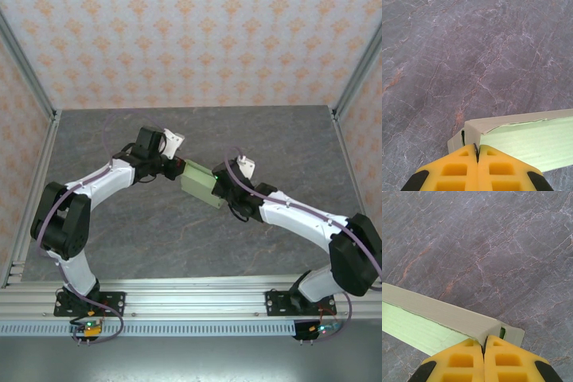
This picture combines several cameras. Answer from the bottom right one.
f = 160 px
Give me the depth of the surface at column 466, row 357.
Around 2.8 inches.

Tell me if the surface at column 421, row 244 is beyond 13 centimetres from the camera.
Yes.

